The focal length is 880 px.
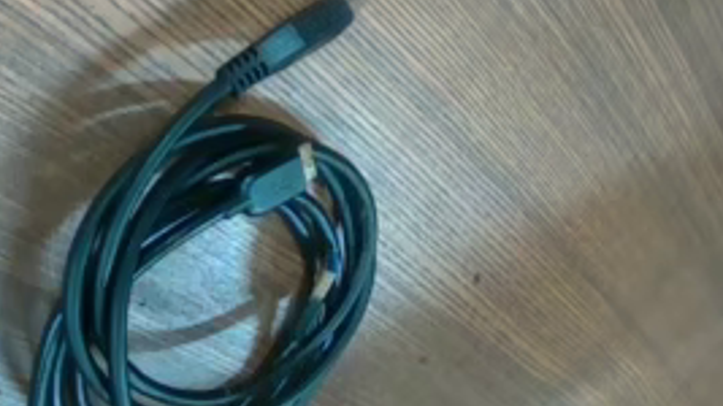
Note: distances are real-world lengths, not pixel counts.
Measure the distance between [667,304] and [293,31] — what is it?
0.310m

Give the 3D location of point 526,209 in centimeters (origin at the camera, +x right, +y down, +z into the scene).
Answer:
(7.0, 0.3, 37.4)

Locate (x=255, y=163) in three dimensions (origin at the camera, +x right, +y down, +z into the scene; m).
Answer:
(-0.032, -0.012, 0.263)

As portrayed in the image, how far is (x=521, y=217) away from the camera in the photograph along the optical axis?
37.5cm

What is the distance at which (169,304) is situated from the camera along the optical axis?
28.9 cm

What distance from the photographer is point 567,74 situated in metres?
0.353

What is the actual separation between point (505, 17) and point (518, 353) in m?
0.171

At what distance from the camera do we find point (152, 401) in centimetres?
29.7

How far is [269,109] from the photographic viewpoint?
0.280 meters

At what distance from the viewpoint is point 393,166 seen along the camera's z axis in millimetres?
321

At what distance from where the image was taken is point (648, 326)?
0.475 m

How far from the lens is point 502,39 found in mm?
324

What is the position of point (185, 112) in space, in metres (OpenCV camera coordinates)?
(-0.048, -0.025, 0.240)

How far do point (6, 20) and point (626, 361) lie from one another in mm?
372

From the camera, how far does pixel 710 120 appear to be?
42.5cm

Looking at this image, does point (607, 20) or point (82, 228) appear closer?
point (82, 228)

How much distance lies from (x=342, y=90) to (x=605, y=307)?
0.216 meters

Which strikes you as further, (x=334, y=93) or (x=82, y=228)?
(x=334, y=93)

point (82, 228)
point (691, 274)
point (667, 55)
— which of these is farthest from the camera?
point (691, 274)

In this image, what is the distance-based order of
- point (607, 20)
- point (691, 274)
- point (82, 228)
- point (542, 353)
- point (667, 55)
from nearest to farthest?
point (82, 228), point (607, 20), point (667, 55), point (542, 353), point (691, 274)

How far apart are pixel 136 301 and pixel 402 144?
108mm

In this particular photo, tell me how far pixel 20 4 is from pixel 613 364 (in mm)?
360
